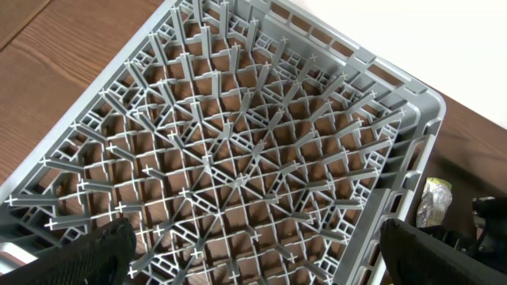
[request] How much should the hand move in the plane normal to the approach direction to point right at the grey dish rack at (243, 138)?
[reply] left: 2.0cm, down: 11.2cm
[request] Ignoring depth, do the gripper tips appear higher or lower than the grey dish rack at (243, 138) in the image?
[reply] lower
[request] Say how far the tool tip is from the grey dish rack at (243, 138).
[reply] 34.3cm
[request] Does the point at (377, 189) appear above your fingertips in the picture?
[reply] yes
